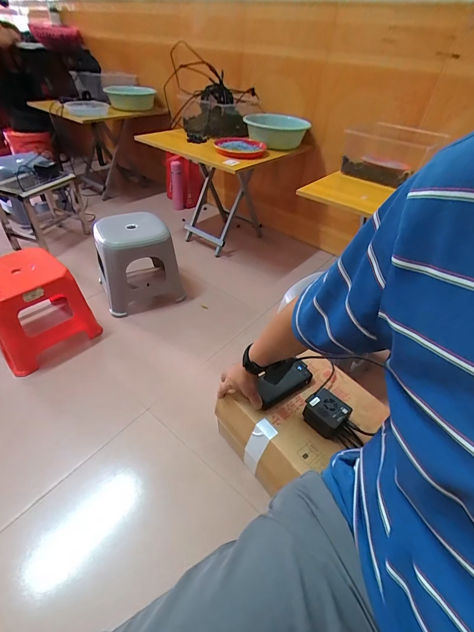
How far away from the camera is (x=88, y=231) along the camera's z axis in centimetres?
154.8

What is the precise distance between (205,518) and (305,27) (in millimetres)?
1470

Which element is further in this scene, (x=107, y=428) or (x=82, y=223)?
(x=82, y=223)

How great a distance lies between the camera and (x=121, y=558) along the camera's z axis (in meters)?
0.661

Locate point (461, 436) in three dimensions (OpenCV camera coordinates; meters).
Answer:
(0.145, 0.078, 0.199)

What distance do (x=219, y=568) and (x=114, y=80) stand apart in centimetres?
176.4

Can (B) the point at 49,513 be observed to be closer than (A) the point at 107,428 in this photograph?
Yes

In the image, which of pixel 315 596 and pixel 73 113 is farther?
pixel 73 113

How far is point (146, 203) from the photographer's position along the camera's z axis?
1783 millimetres

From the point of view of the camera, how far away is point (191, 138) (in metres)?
1.232

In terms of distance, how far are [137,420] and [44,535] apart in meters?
0.309

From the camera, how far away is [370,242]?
0.817 feet

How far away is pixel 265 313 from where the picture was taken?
4.054ft

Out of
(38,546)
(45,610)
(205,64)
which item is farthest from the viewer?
(205,64)

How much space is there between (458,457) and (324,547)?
0.212 m

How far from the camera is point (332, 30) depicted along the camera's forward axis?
103.8 cm

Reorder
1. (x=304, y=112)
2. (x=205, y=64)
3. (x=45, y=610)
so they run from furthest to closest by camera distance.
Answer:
(x=304, y=112) → (x=205, y=64) → (x=45, y=610)

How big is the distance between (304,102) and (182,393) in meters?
1.217

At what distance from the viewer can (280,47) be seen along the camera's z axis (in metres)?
1.034

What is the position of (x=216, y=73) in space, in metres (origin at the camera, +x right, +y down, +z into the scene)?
(-0.080, -0.934, 1.190)

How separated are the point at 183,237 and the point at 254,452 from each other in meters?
1.145

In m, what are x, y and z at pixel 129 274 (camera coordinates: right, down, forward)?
(-0.467, -0.178, 1.337)

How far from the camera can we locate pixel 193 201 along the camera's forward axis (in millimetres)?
1798
